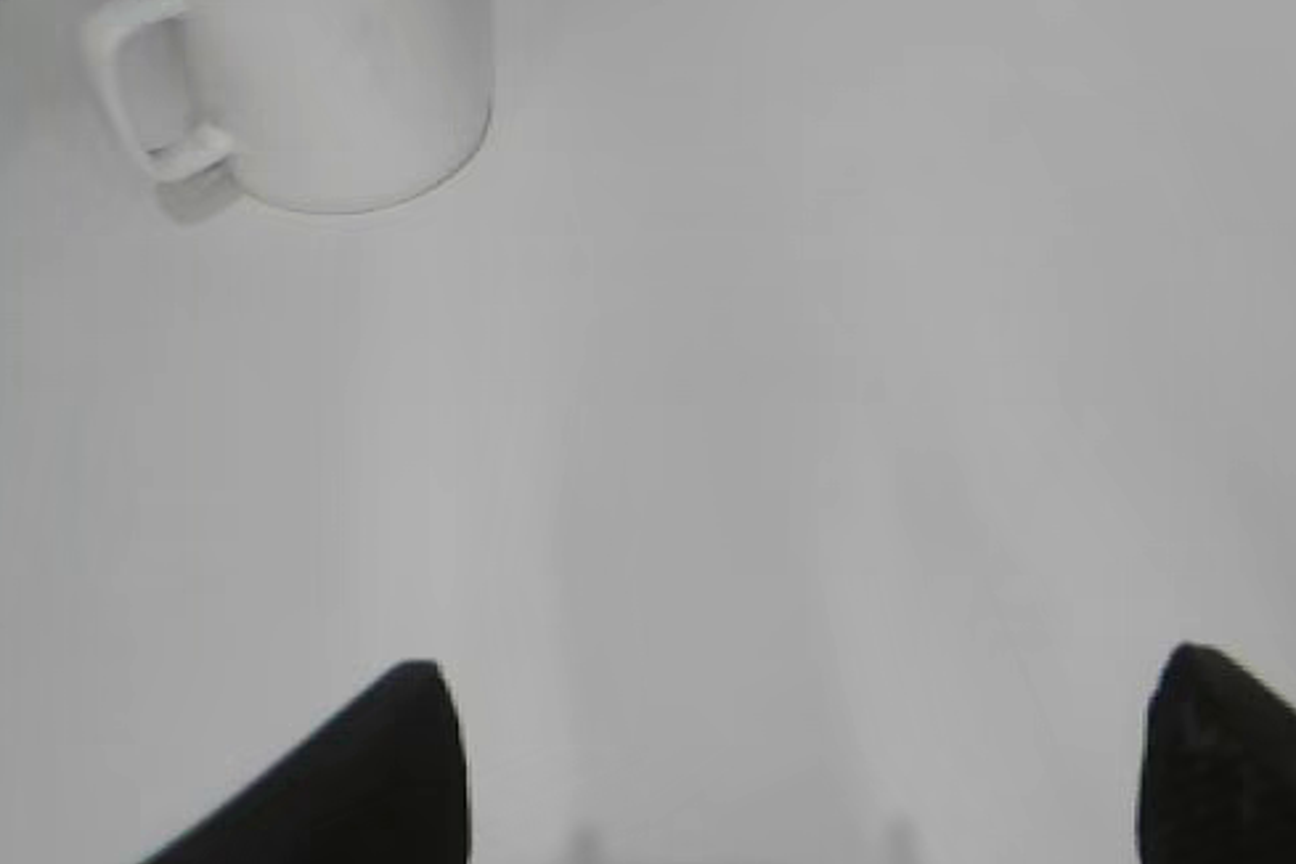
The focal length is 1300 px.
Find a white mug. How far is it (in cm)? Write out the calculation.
Pixel: (300, 41)
Edge pixels: (86, 55), (491, 55)
Apparent size = 491 - 86 = 405 px
True size ≈ 11.5 cm
Depth = focal length * true size / apparent size = 1300 * 11.5 / 405 = 36.9 cm
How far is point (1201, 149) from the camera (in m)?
0.410
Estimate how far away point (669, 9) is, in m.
0.458
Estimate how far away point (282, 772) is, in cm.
9.7
